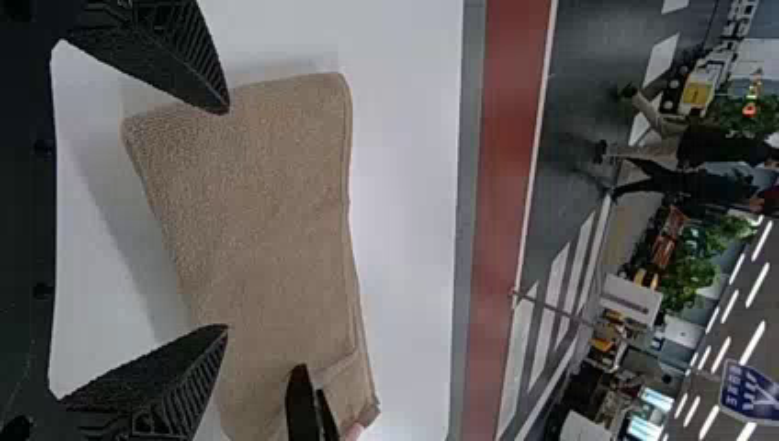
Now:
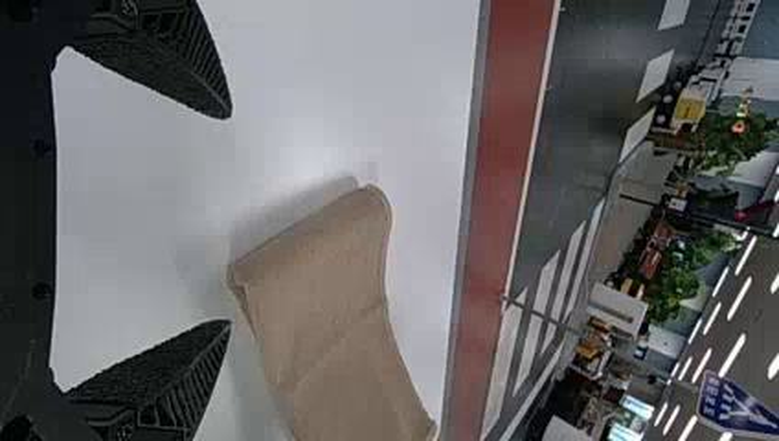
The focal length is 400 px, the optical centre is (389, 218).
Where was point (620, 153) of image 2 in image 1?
[627, 141]
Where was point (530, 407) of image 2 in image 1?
[546, 403]
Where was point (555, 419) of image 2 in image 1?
[573, 414]
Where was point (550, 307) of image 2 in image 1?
[562, 300]
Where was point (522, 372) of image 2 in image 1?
[536, 368]
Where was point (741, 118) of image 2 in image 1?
[751, 100]
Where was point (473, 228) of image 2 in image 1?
[479, 223]
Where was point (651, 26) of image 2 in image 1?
[655, 11]
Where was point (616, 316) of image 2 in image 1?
[630, 308]
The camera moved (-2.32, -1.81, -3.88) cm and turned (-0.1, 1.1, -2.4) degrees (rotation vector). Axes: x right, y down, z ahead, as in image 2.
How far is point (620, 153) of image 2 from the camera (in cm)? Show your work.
Same point in image 1: (627, 141)
Lens distortion: small
Corrected for the turn = (627, 141) rotated by (0.1, -1.1, 2.4) degrees = (620, 151)
Parallax in y = 151 - 153 = -2 px, too small to triangulate
Depth by eye ≈ 568.9 cm
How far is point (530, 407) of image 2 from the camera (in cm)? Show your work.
Same point in image 1: (546, 403)
Lens distortion: small
Corrected for the turn = (546, 403) rotated by (0.1, -1.1, 2.4) degrees = (529, 407)
Parallax in x = 529 - 530 = -1 px, too small to triangulate
Depth by eye ≈ 655.0 cm
